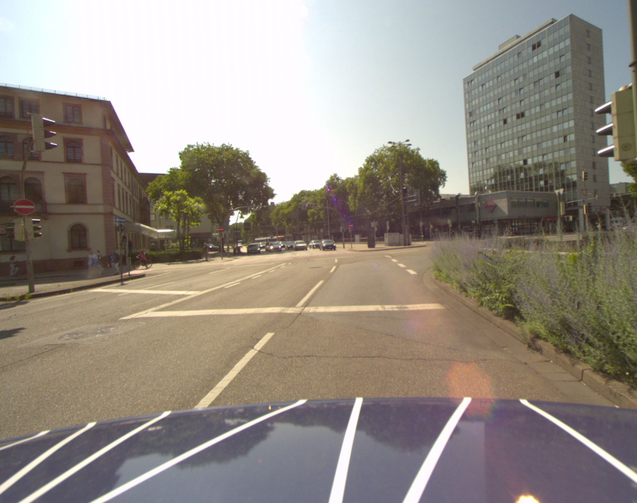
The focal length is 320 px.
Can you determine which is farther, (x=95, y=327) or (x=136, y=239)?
(x=136, y=239)

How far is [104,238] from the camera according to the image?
33076mm

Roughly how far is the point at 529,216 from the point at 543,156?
665 inches

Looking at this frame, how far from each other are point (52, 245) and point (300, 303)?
32.6m

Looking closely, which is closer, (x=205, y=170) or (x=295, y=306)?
(x=295, y=306)

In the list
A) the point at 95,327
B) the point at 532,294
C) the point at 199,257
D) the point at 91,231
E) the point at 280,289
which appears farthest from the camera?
the point at 199,257

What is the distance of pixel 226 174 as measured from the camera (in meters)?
53.6

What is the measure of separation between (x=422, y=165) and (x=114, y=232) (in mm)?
53251

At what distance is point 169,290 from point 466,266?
11.0 metres

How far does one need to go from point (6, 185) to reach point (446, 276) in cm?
3763

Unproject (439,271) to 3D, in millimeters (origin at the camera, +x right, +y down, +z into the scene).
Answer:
(3749, 599, 9351)

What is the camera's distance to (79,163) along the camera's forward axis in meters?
32.2

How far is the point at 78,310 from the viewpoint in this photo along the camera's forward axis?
408 inches

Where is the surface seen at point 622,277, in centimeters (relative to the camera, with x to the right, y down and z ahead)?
(329, 28, 305)

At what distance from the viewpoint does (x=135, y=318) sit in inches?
323

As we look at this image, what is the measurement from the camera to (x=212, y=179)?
54.6m

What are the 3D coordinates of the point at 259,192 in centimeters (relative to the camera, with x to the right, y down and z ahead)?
(-995, -1062, 5838)

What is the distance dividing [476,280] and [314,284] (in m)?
6.43

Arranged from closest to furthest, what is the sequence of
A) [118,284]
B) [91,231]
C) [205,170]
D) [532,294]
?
[532,294] < [118,284] < [91,231] < [205,170]

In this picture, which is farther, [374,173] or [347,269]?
[374,173]

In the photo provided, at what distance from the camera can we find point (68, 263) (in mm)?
32182

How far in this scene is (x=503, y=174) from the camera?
72721mm

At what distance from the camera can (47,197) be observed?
31535mm
